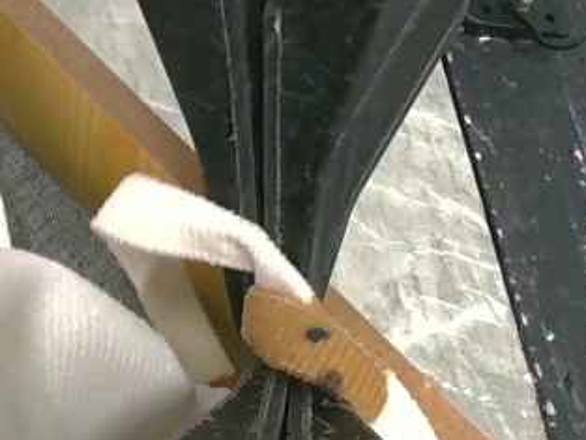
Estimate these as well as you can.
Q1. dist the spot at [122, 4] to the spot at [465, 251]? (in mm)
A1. ~183 millimeters

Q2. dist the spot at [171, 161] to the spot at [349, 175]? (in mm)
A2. ~50 millimeters

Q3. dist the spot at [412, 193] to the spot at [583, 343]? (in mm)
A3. ~98 millimeters

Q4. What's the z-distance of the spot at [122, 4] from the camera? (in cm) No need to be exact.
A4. ~33 centimeters

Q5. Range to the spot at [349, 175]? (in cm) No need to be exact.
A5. ~13 centimeters

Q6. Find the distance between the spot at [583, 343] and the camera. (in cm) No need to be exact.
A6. ~31 centimeters

